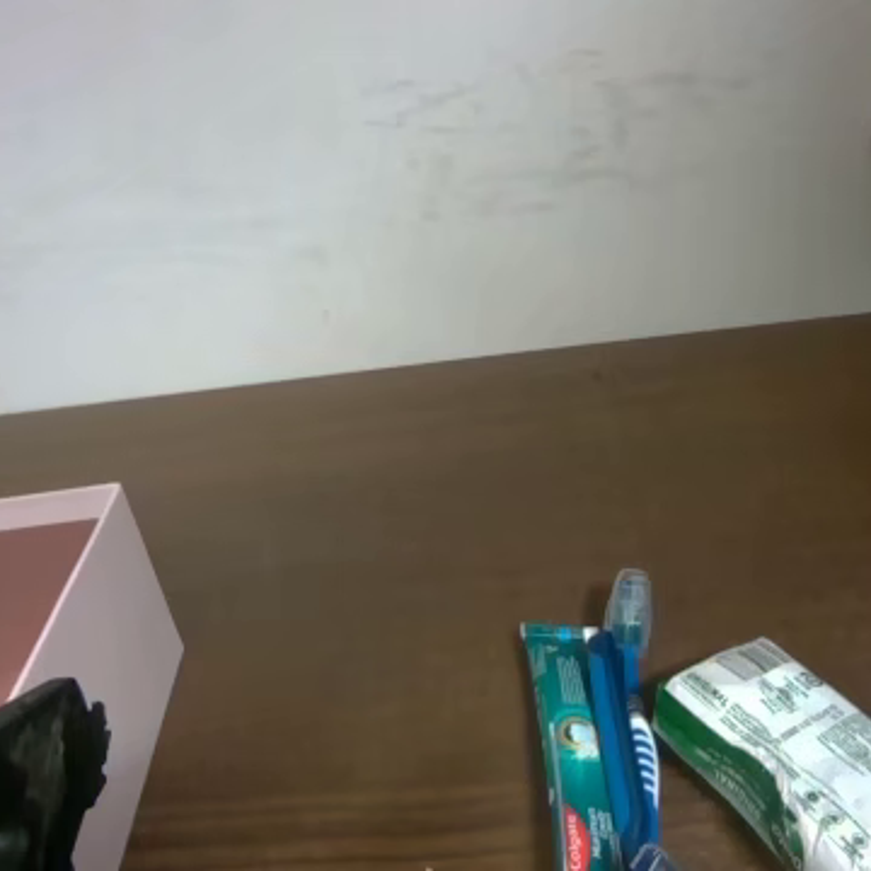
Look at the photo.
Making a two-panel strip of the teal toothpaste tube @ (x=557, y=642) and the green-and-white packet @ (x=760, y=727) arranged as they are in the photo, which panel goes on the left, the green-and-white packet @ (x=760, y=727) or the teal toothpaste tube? the teal toothpaste tube
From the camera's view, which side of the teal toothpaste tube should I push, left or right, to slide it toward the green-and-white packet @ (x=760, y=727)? left
